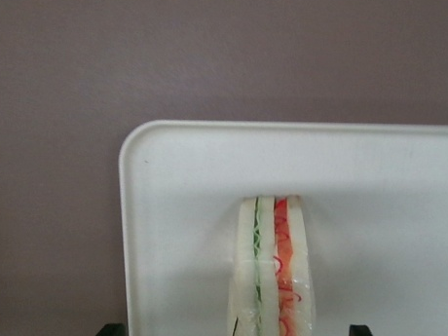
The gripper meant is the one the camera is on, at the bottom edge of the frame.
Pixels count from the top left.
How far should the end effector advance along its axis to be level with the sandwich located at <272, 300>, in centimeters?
7.4
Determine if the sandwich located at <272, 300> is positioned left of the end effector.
no
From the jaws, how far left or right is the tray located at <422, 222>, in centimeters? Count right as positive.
14.4
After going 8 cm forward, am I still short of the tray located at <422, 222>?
yes
